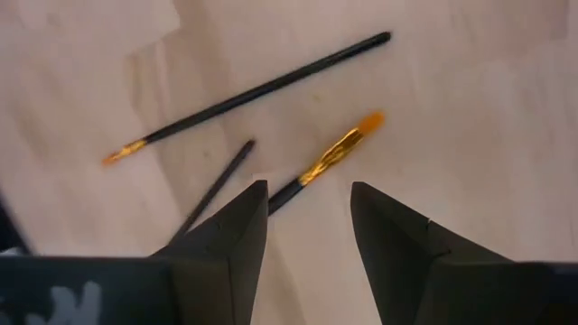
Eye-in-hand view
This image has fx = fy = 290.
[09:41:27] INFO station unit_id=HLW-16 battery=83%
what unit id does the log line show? the unit id is HLW-16.
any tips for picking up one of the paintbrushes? grip it gently around the handle and keep the bristles from getting squashed.
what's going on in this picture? a dark gripper is reaching over a pale surface where a few thin paintbrushes with black handles are lying.
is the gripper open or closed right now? it's open
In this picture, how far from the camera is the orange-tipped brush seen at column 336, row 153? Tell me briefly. It's about 13.3 centimeters away.
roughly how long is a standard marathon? about 42 km
